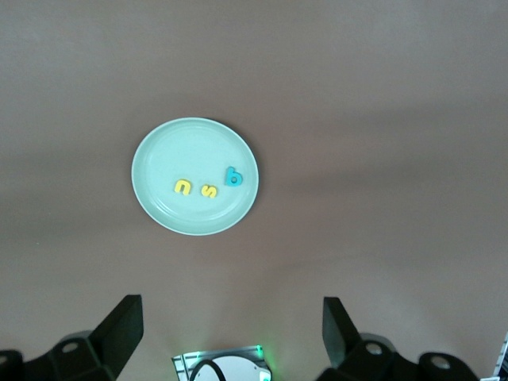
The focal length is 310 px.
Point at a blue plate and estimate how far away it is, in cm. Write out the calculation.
Location: (196, 176)
Opposite edges: (132, 176), (258, 176)
Apparent size = 258 − 132 = 126 px
Real size ≈ 19.8 cm
Depth = focal length × real size ÷ apparent size = 310 × 19.8 ÷ 126 = 48.7 cm
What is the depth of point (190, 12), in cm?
42.0
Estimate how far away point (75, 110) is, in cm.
46.0
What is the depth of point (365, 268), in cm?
59.4
